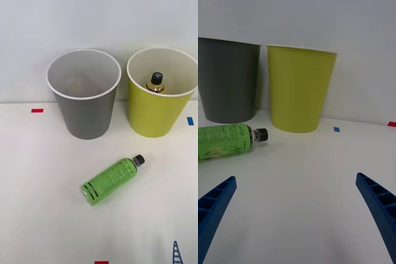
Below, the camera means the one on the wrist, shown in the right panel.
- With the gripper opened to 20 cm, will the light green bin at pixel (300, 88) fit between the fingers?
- Yes.
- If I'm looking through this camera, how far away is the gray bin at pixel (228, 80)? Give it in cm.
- Approximately 43.5 cm.
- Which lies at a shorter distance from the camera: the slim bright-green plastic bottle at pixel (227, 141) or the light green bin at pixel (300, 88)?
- The slim bright-green plastic bottle.
